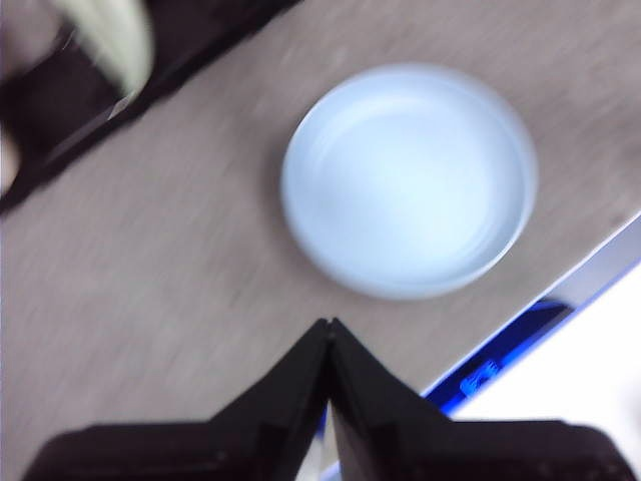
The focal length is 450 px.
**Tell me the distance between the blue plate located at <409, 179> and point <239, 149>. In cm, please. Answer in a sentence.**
Measured in 3D, the distance from the blue plate located at <409, 179> to point <239, 149> is 15.7 cm.

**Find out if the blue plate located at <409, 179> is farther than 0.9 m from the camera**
No.

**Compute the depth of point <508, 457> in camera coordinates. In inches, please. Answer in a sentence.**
From where the picture was taken, point <508, 457> is about 2.0 in away.

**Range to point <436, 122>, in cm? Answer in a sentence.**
The estimated depth of point <436, 122> from the camera is 39.7 cm.

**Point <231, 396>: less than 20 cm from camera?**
No.

